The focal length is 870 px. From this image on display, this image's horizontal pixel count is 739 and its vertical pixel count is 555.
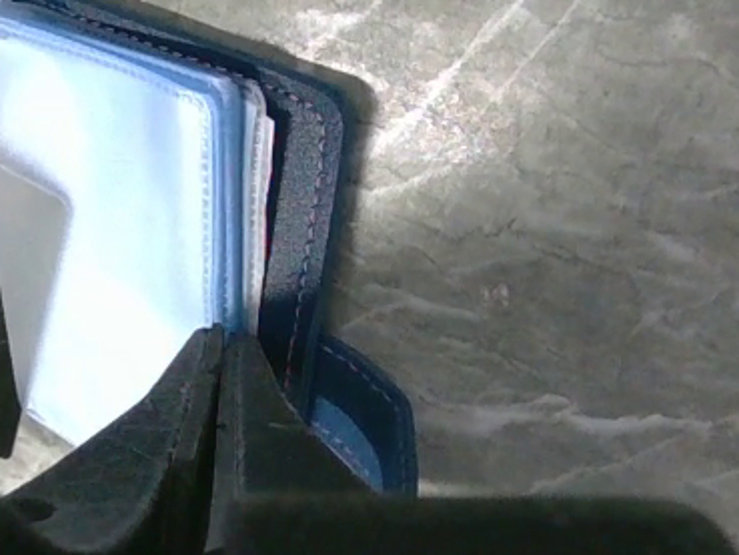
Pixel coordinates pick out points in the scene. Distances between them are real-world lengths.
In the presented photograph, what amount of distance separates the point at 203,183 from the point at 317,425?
4.6 cm

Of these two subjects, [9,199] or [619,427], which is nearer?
[619,427]

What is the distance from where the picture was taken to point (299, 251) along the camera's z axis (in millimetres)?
136

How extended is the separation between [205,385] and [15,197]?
0.07 m

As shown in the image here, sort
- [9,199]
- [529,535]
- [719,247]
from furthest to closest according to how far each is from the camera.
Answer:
[9,199], [719,247], [529,535]

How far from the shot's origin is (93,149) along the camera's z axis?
14.7cm

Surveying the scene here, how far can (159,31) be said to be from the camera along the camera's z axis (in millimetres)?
136

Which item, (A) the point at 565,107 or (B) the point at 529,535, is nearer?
(B) the point at 529,535

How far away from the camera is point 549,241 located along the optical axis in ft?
0.39

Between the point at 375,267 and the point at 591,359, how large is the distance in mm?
34

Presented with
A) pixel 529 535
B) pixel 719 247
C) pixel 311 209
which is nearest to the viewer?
pixel 529 535

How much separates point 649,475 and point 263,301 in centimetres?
6.3

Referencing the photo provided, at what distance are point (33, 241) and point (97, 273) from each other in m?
0.02

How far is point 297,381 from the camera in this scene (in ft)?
0.48

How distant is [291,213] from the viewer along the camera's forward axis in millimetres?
135

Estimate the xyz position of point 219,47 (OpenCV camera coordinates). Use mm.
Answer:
(-23, -36, 132)

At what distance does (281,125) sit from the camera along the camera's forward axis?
0.425ft

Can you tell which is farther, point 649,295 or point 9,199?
point 9,199

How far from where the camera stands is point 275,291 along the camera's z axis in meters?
0.14

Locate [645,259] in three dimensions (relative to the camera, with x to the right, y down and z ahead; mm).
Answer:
(33, -2, 112)

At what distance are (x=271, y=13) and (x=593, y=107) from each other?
48 mm

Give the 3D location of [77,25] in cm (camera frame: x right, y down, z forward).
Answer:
(-5.0, -4.4, 14.3)

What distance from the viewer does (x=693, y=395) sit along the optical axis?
0.380ft
